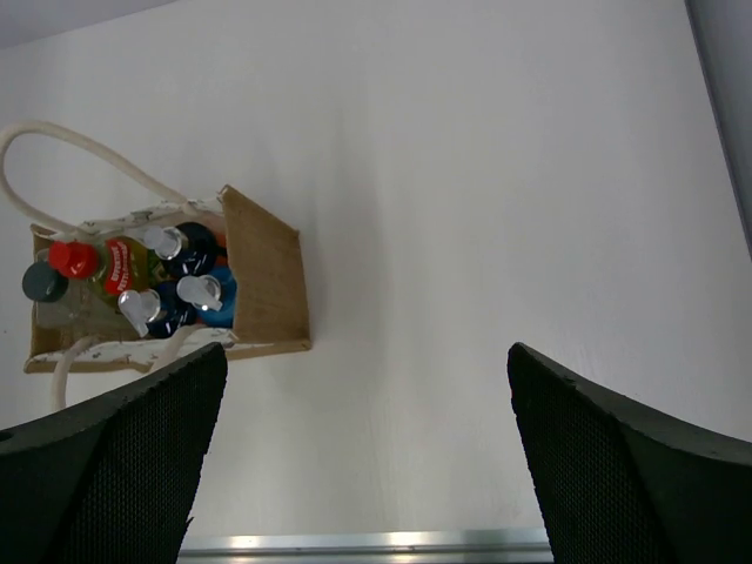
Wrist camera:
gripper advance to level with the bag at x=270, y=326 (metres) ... 0.163
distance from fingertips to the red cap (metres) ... 0.317
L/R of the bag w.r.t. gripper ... left
